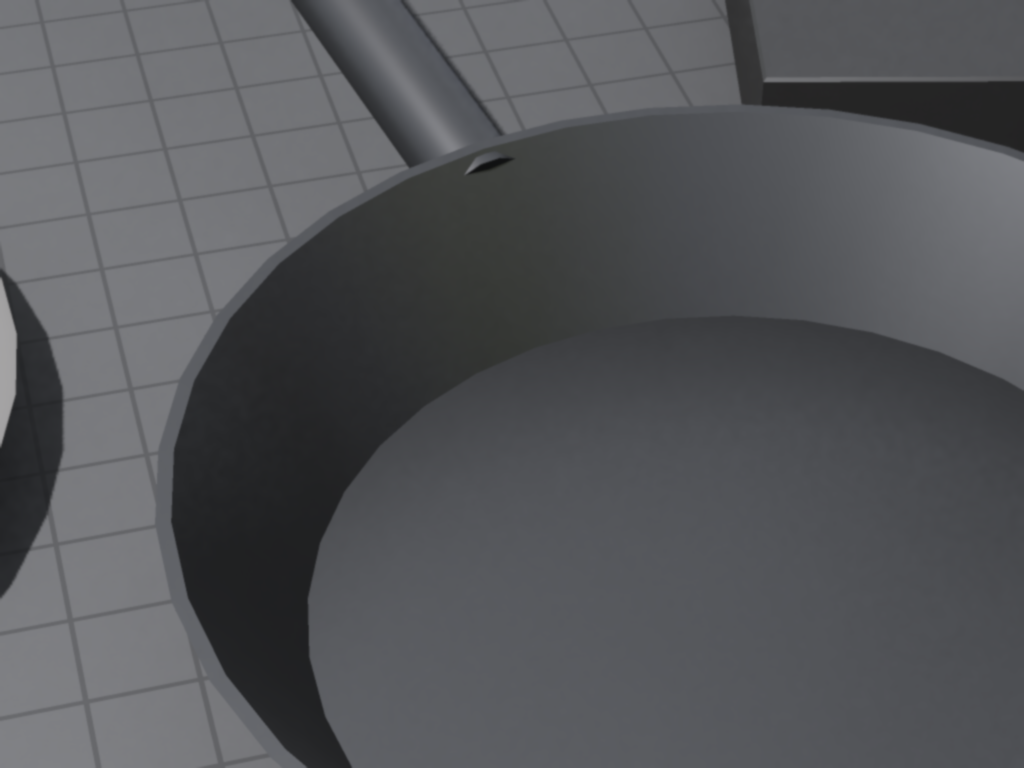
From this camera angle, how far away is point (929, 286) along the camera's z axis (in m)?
0.550

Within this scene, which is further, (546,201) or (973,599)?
(546,201)

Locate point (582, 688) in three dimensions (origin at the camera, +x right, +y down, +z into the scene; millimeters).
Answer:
(14, 60, 472)

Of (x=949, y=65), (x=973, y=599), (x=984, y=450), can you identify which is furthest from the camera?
(x=949, y=65)

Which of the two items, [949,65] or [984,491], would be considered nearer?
[984,491]

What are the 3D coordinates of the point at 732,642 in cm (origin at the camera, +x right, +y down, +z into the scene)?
(4.4, 5.2, 48.2)

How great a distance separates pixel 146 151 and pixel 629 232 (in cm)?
13.8

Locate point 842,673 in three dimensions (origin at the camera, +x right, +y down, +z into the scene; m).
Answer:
(0.066, 0.057, 0.476)

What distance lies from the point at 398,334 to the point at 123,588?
0.275 feet

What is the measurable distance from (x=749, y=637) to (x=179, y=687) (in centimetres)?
11.5

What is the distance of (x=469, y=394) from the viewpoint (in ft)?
1.767

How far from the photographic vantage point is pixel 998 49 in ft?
1.956

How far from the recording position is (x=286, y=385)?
50.4cm

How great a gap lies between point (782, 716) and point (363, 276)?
0.136m

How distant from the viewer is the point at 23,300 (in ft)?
1.867

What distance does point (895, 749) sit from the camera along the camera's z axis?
461 mm

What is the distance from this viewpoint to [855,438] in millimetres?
528

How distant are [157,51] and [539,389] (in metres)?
0.177

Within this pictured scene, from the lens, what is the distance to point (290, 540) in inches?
19.35

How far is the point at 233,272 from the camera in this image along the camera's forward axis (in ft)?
1.896

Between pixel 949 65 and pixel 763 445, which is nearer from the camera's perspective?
pixel 763 445

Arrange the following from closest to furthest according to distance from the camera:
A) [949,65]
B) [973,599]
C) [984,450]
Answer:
1. [973,599]
2. [984,450]
3. [949,65]

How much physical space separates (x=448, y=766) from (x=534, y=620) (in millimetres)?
42
